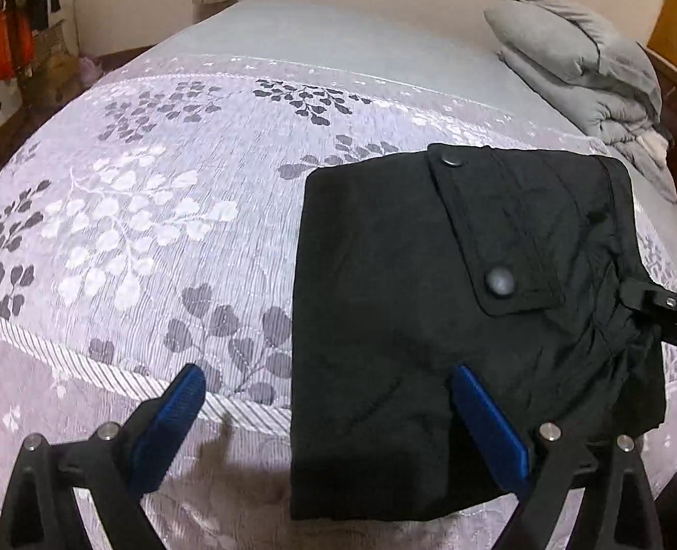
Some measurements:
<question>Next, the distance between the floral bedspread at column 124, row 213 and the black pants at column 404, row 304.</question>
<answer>about 24.7 centimetres</answer>
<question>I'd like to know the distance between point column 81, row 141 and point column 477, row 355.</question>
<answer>about 49.6 centimetres</answer>
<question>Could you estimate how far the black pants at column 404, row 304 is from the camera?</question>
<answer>about 13.8 centimetres</answer>
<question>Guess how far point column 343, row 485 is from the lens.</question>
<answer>about 10.5 centimetres</answer>
